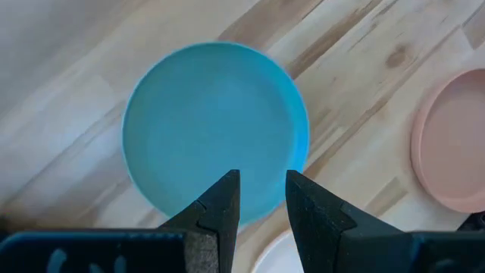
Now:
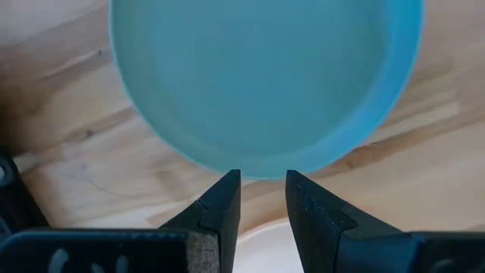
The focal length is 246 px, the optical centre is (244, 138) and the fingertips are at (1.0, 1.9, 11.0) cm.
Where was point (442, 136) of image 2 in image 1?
[342, 148]
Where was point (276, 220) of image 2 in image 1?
[276, 238]
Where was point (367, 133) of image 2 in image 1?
[302, 166]
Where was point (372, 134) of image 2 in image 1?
[305, 164]
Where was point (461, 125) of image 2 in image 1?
[348, 138]
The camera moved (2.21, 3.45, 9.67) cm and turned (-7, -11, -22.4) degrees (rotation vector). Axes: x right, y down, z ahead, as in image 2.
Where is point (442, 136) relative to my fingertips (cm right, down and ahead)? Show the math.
Match in image 1: (342, 148)
Lens distortion: small
With the camera's turn undone = (342, 148) rotated by (7, 11, 22.4) degrees = (393, 168)
Shift in x = 393 - 442 = -49 px
Pixels from centre = 393 - 244 = 149 px
Depth = (focal length · move right - pixels from centre · move ahead) / shift = (246 · 2.21 - 149 · 9.67) / (-49) = (543.66 - 1440.83) / (-49) = -897.17 / (-49) = 18.3 cm
Right of the camera ≈ 15.0 cm
Down from the camera ≈ -0.1 cm
From the fingertips = (right, down, depth) - fingertips = (15.0, -0.1, 18.3) - (1.0, 1.9, 11.0) = (14.0, -2.0, 7.3) cm
Would closing now pinch that exact spot? no
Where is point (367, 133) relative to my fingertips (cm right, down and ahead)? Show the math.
Match in image 1: (302, 166)
Lens distortion: small
With the camera's turn undone = (302, 166) rotated by (7, 11, 22.4) degrees = (342, 168)
Shift in y = 168 - 133 = 35 px
Pixels from centre = 168 - 138 = 30 px
Depth = (focal length · move down - pixels from centre · move ahead) / shift = (246 · 3.45 - 30 · 9.67) / 35 = (848.7 - 290.1) / 35 = 558.6 / 35 = 16.0 cm
Right of the camera = (x - centre x) · depth / focal length = (367 - 244) · 16.0 / 246 = 8.0 cm
Down from the camera = (y - centre y) · depth / focal length = (133 - 138) · 16.0 / 246 = -0.3 cm
From the fingertips = (right, down, depth) - fingertips = (8.0, -0.3, 16.0) - (1.0, 1.9, 11.0) = (7.0, -2.2, 5.0) cm
Would closing now pinch that exact spot? no
